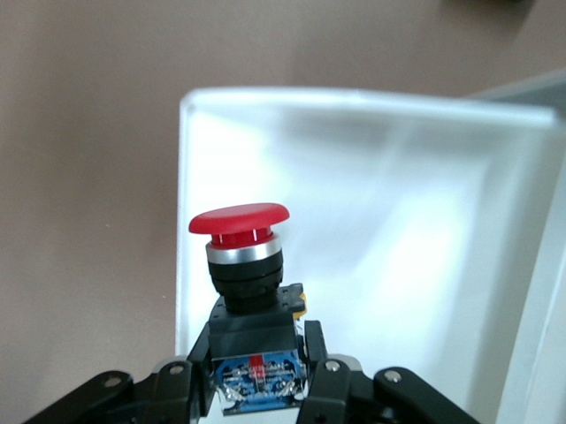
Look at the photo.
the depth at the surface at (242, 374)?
5.2 in
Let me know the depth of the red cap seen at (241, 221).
5.1 in
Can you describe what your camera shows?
Black gripper fingers hold a push-button switch with a red mushroom-shaped top, a silver ring and a black and blue body, over a white bin on a brownish surface.
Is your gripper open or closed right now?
Closed around an object
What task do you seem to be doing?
You seem to be picking up or placing a red push button at a white bin.
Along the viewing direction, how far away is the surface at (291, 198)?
11.5 in
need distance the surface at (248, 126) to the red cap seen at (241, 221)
7.0 in
